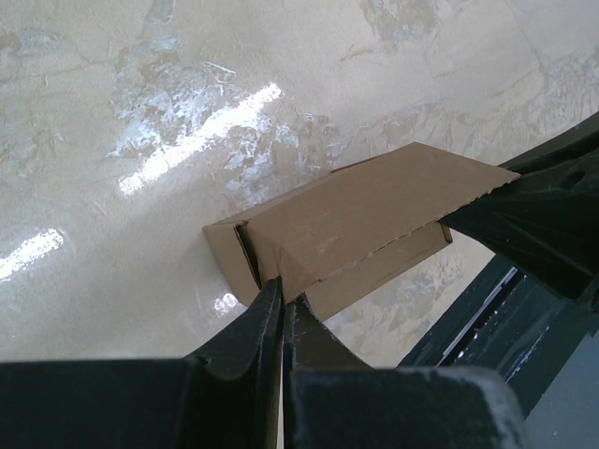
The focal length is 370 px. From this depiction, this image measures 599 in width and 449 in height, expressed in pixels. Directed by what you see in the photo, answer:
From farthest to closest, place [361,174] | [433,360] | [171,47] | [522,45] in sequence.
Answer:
[522,45], [433,360], [171,47], [361,174]

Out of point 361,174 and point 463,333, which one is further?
point 463,333

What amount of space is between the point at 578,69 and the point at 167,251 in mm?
480

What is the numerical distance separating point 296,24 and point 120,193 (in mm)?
180

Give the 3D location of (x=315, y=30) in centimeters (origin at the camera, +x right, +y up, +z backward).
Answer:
(0.8, 15.5, -28.5)

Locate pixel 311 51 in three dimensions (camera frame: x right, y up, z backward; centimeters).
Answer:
(0.4, 13.7, -28.4)

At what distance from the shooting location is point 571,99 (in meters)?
0.407

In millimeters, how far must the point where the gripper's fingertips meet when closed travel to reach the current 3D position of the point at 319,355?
73

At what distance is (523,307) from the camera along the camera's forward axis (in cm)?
37.2

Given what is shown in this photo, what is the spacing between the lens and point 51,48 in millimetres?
218

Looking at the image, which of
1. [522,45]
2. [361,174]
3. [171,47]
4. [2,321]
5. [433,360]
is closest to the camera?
[361,174]

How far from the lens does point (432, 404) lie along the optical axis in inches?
1.23

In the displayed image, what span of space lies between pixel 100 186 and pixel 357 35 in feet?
0.750

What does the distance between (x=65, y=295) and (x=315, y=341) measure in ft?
0.666

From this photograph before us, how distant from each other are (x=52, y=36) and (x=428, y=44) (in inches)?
11.44

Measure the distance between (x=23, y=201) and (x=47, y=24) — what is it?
10.7 centimetres

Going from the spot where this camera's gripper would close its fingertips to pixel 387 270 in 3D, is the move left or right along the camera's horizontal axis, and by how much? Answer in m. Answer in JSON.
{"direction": "right", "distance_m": 0.052}

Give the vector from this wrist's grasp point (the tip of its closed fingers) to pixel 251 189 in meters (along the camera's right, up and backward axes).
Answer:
(-0.031, 0.052, -0.118)

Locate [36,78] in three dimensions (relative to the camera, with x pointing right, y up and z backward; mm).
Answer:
(-161, 89, -215)

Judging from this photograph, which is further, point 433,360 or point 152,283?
point 433,360

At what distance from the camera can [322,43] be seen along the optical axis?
287 mm

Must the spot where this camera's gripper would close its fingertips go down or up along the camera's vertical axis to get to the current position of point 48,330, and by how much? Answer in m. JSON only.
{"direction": "down", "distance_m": 0.038}

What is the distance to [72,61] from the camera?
222 millimetres

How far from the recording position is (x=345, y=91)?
11.64 inches

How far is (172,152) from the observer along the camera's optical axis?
24.5 cm

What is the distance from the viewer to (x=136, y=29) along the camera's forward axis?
236mm

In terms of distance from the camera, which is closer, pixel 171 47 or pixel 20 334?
pixel 20 334
